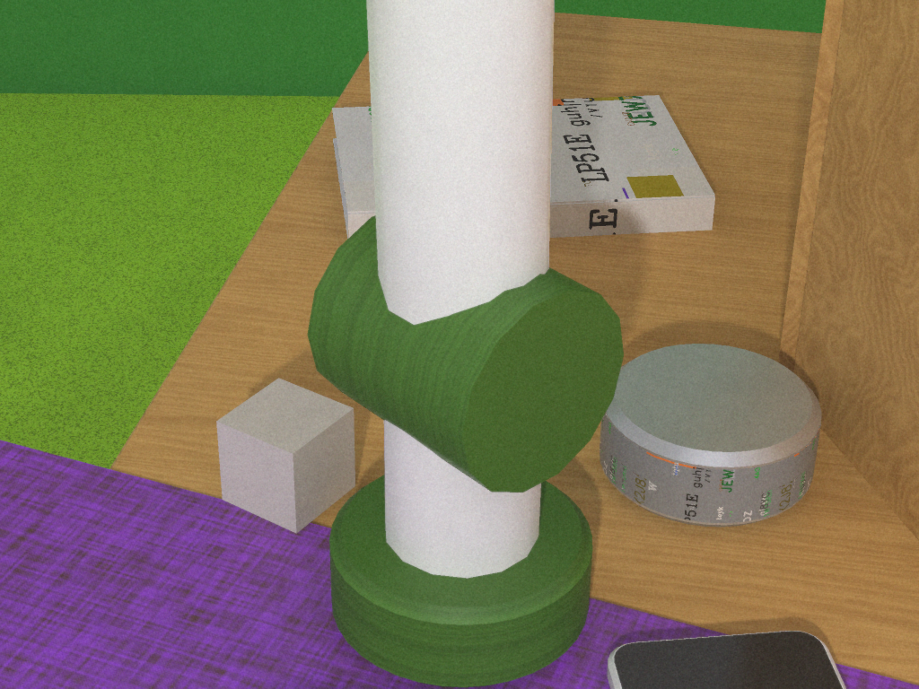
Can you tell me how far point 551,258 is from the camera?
0.829 metres

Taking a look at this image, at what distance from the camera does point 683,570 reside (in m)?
0.627

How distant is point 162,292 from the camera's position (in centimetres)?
240.5

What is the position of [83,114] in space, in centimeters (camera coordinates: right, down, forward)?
(-64.7, -39.6, 292.3)

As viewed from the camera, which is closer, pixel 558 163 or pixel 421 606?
pixel 421 606

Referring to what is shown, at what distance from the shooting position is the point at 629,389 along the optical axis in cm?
66.6

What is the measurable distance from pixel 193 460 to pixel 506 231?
233 millimetres

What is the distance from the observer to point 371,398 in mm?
539

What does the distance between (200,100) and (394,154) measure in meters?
2.552

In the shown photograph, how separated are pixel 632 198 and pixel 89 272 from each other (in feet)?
5.662

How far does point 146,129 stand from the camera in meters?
2.873

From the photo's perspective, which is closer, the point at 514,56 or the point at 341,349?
the point at 514,56

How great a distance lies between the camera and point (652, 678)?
563mm

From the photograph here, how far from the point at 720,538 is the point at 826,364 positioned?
9.7cm

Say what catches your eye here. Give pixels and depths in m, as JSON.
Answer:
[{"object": "block", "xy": [286, 454], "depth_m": 0.622}]

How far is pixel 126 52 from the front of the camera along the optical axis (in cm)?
295.6

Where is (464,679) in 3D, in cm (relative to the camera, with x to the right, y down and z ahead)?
(0.2, 11.1, 56.2)

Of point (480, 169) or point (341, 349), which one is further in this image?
point (341, 349)
